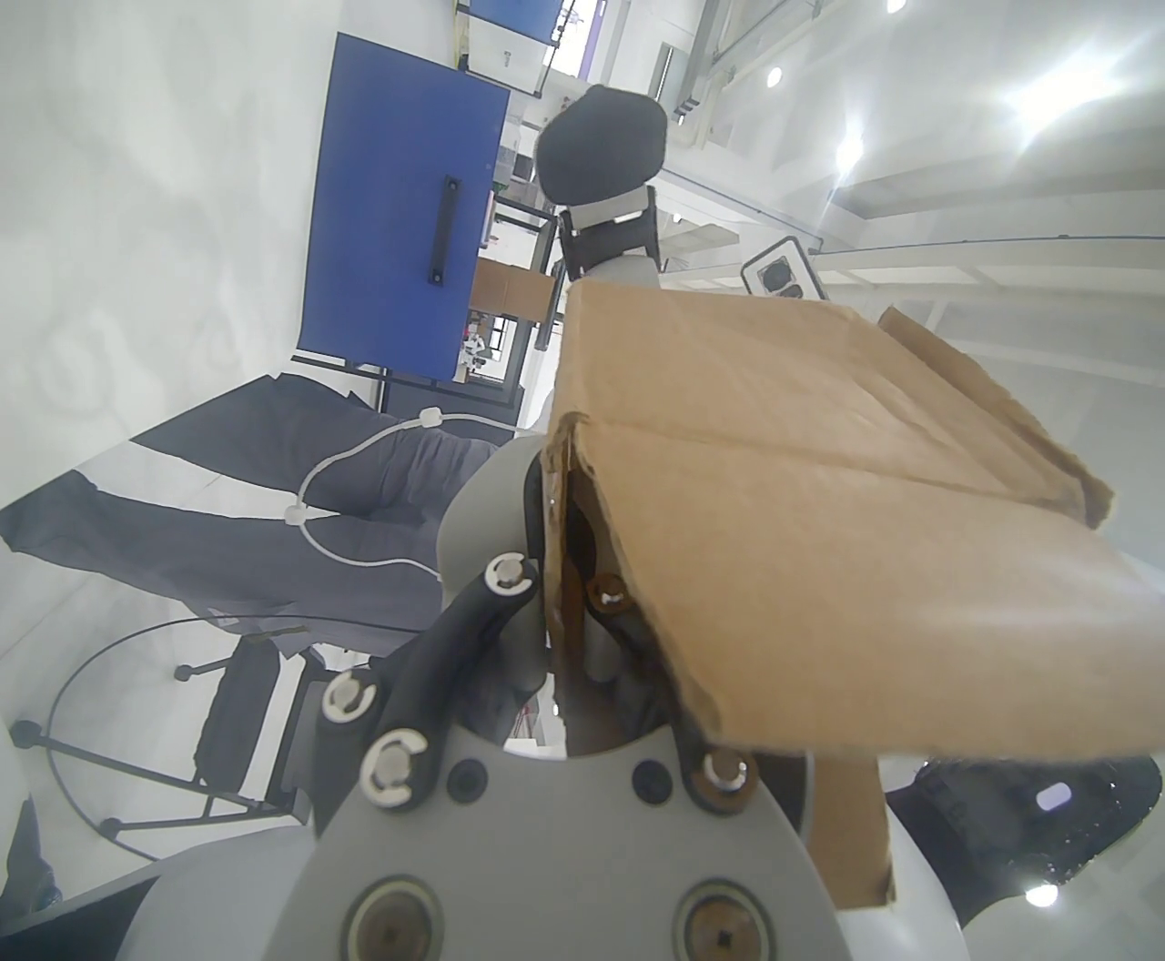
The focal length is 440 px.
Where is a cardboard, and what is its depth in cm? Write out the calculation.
Location: (503, 288)
Opposite edges: (505, 316), (518, 267)
Size in pixels = √((518 − 505)² + (316 − 267)²) = 51 px
Physical size ≈ 8.5 cm
Distance = focal length × physical size ÷ size in pixels = 440 × 8.5 ÷ 51 = 73.3 cm
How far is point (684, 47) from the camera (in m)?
5.255
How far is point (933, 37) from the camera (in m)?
3.438
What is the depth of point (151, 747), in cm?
130.0
